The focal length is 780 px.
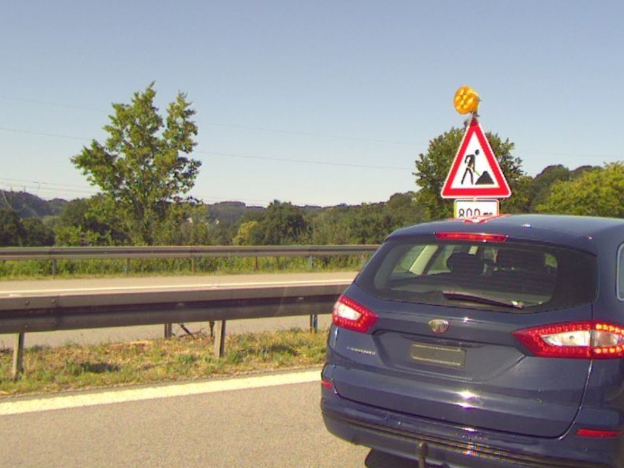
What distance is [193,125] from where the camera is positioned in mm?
28905

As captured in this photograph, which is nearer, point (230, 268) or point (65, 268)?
point (65, 268)

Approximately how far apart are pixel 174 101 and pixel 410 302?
2488cm

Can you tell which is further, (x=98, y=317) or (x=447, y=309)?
(x=98, y=317)

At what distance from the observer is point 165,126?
90.0 feet

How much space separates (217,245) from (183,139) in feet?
20.9

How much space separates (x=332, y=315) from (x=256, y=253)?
21.9 metres

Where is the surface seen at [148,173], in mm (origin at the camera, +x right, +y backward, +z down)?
(-5997, -28052, -2134)

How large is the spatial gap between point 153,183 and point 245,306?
2064 cm

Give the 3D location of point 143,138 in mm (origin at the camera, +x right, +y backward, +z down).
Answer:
(-6152, -27946, -3369)

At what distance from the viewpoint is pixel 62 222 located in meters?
28.4

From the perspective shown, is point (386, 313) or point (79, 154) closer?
point (386, 313)

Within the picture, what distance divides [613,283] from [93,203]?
25435 millimetres

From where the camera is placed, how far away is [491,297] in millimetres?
4198

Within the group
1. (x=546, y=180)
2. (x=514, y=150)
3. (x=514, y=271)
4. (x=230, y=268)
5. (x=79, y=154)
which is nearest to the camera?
(x=514, y=271)

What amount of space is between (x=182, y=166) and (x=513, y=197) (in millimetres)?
20969

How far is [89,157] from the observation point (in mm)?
27126

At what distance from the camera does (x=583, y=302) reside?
3.76 metres

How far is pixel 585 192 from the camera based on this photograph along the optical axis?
4690 cm

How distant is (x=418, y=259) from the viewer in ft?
17.3

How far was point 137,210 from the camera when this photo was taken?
27.6 metres

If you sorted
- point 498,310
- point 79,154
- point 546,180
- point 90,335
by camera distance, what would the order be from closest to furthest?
point 498,310 < point 90,335 < point 79,154 < point 546,180

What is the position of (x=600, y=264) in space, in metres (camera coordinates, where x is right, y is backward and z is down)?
(1.42, -4.02, 0.14)
